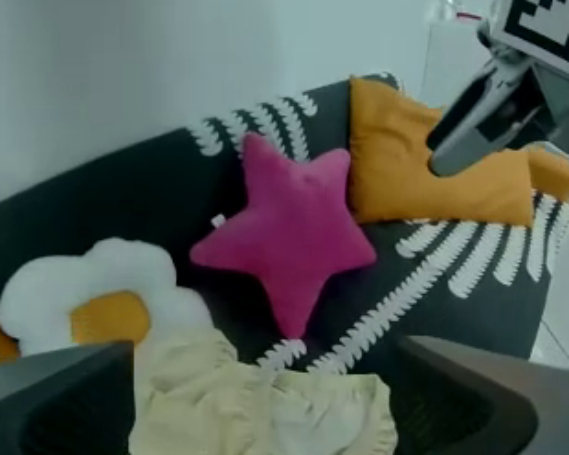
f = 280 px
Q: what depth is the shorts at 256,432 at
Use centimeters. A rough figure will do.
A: 32
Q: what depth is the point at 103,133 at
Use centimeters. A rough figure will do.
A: 39
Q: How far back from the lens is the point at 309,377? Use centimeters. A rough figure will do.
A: 38
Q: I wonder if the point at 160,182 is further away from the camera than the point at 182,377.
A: yep
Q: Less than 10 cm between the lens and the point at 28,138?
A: nope
